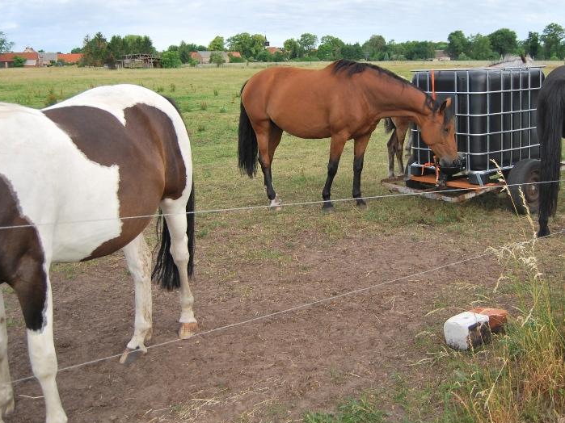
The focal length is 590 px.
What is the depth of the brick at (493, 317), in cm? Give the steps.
Edges: (470, 310), (506, 310)
Physical span ≈ 25.0 cm
Apparent span = 506 - 470 = 36 px
Distance from the camera = focal length * physical span / apparent span = 590 * 25.0 / 36 = 409.7 cm
